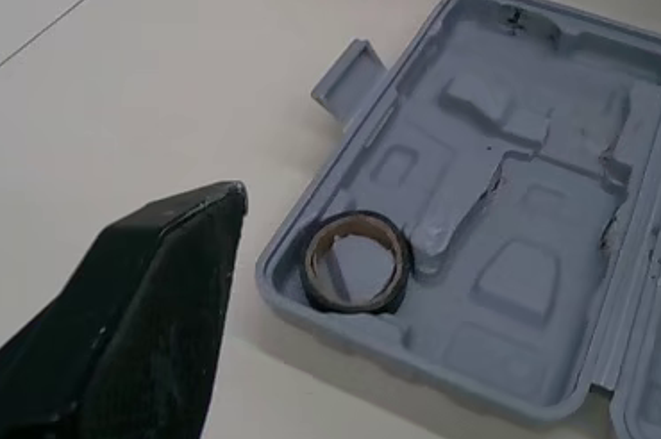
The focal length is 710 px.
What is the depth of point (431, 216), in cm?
26.6
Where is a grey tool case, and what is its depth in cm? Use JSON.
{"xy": [547, 154], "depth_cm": 30.1}
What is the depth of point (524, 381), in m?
0.24
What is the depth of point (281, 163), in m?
0.30
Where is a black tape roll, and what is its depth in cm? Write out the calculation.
Location: (361, 223)
Edge pixels: (304, 262), (411, 262)
Size in the image = 411 - 304 = 107 px
True size ≈ 3.8 cm
Distance = focal length × true size / size in the image = 710 × 3.8 / 107 = 25.2 cm
